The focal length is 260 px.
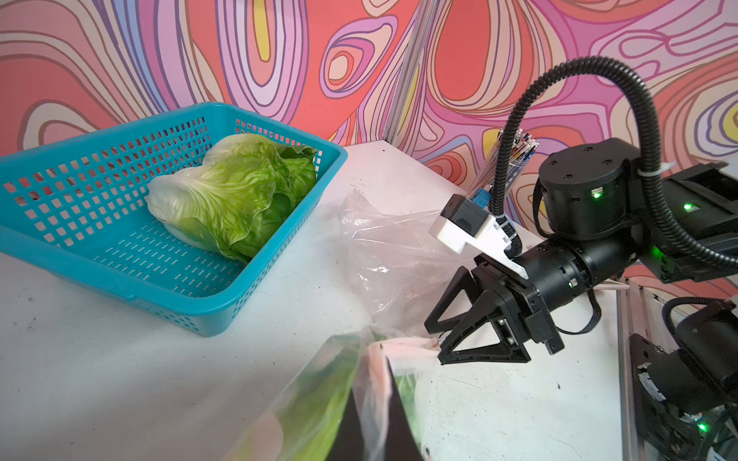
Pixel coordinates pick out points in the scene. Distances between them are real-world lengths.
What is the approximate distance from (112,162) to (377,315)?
37.6cm

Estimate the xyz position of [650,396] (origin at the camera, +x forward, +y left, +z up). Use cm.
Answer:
(36.1, -39.3, -22.4)

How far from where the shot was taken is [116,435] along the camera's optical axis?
0.665ft

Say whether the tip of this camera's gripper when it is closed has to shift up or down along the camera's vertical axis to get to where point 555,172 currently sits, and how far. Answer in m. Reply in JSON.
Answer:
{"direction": "up", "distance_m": 0.097}

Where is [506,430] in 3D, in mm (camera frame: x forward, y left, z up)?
(286, -151, -212)

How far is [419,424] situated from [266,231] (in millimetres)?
258

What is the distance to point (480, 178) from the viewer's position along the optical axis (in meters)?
0.627

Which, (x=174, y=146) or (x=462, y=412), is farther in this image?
(x=174, y=146)

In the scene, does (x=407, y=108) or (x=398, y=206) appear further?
(x=407, y=108)

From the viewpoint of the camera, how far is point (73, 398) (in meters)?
0.212

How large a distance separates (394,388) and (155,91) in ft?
1.749

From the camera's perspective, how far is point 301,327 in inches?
12.13

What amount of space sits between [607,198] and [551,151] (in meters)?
0.500

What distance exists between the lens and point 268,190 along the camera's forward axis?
0.974 ft

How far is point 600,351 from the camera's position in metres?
0.413

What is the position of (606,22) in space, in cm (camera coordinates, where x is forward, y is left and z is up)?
(50.6, -46.4, 37.5)

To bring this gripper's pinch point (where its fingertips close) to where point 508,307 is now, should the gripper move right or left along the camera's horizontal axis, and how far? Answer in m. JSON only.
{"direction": "right", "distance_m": 0.124}

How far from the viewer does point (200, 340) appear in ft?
0.882

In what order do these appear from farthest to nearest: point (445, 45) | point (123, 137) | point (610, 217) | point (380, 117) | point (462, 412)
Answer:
point (380, 117), point (445, 45), point (123, 137), point (462, 412), point (610, 217)

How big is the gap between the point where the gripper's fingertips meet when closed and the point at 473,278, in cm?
22.8

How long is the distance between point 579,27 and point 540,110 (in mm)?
153

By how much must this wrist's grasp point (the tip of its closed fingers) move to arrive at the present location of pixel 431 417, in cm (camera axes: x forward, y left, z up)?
(18.1, -6.5, -14.1)

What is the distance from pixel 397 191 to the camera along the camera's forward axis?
0.624m

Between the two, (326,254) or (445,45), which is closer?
(326,254)

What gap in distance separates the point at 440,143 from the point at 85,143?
0.763 m

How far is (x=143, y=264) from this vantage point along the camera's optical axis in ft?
1.022

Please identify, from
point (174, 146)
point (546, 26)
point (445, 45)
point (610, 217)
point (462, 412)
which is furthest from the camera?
point (445, 45)
